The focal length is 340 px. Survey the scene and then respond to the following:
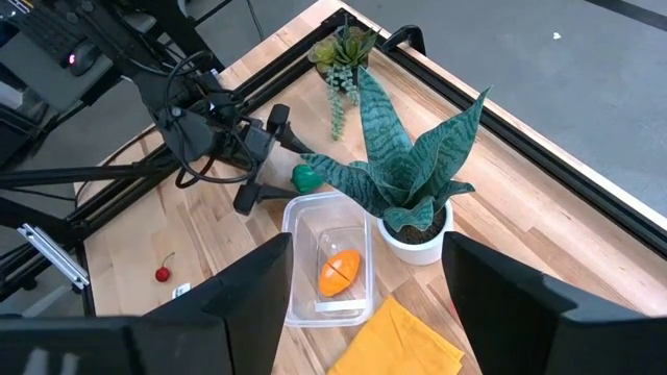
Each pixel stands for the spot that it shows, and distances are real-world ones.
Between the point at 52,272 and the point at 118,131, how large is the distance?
76.05 inches

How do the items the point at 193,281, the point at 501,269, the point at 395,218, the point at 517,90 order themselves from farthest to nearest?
the point at 517,90, the point at 193,281, the point at 395,218, the point at 501,269

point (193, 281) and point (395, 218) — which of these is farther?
point (193, 281)

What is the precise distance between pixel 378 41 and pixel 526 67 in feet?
4.06

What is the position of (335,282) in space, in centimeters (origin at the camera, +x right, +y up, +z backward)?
(-0.7, -13.2, -47.0)

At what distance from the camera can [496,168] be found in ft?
1.63

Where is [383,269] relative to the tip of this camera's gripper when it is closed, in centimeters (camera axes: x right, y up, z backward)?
(5.0, -9.7, -37.2)

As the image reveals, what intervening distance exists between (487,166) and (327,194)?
24.2cm

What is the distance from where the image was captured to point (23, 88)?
2.86 metres

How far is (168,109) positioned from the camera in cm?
46.3

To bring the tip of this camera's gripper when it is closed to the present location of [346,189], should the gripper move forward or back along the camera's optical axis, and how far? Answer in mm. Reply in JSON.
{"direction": "forward", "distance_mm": 247}

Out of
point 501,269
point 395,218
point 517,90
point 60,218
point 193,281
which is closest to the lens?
point 501,269

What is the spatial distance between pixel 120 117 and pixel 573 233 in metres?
2.83

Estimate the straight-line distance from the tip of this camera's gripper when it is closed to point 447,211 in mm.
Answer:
331

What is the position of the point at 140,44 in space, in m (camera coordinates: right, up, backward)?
(-0.274, 0.197, -0.457)

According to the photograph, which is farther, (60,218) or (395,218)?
(60,218)

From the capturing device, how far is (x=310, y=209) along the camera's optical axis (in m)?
0.49

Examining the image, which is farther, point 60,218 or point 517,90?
point 517,90

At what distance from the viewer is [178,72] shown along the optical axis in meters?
0.47

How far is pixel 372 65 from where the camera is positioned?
2.186 feet

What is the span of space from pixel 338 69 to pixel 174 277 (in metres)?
0.46

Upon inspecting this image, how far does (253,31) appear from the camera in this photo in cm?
231.7

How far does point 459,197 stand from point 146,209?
596 millimetres

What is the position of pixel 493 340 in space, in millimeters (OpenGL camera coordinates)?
(35, -35, -77)

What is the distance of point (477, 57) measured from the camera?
5.537ft

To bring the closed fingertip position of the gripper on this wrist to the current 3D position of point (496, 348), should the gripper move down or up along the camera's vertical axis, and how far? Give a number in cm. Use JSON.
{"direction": "down", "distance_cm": 1.8}

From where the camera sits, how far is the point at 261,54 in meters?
0.79
